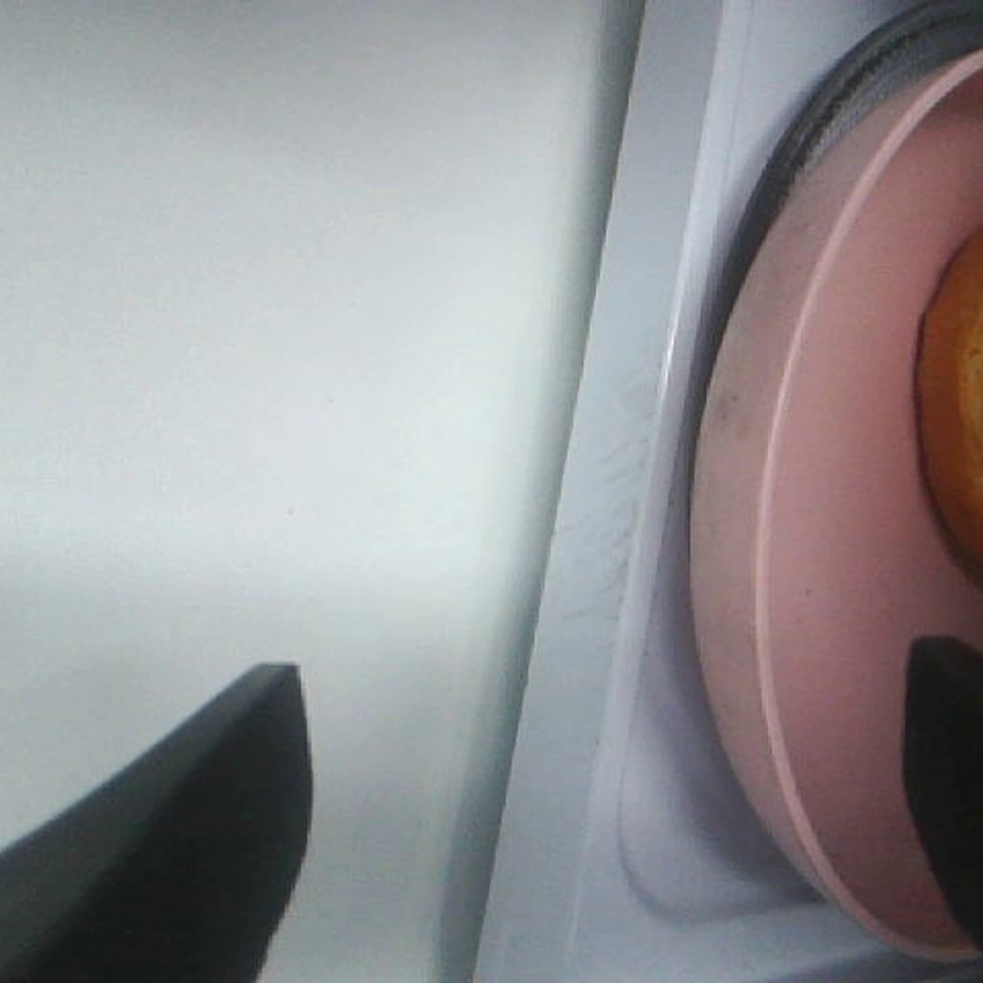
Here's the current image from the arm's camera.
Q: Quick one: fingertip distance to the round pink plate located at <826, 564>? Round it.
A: 5 inches.
